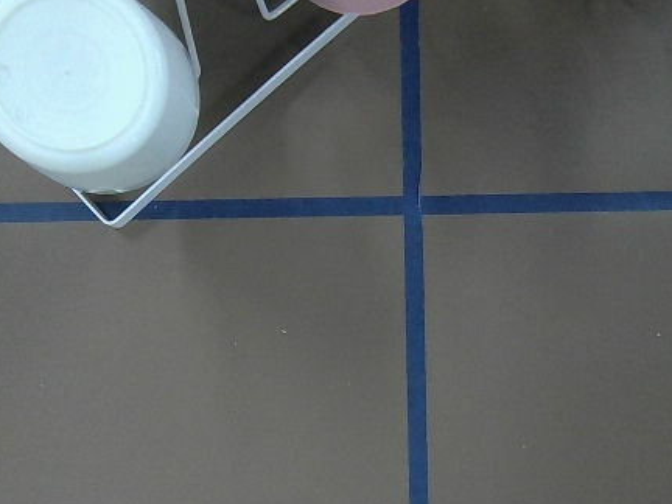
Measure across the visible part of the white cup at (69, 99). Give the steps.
Real size ~ 5.6 cm
Endpoints: (25, 161), (139, 3)
Size in the image = sqrt((139 - 25)**2 + (161 - 3)**2) = 195 px
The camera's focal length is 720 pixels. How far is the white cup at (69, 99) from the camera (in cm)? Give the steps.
Distance from the camera = focal length * real size / size in the image = 720 * 5.6 / 195 = 20.7 cm
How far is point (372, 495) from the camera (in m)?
0.368
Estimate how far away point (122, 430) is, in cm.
36.5
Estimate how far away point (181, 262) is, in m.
0.365
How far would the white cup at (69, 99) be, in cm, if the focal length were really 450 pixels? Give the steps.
Distance from the camera = focal length * real size / size in the image = 450 * 5.6 / 195 = 12.9 cm
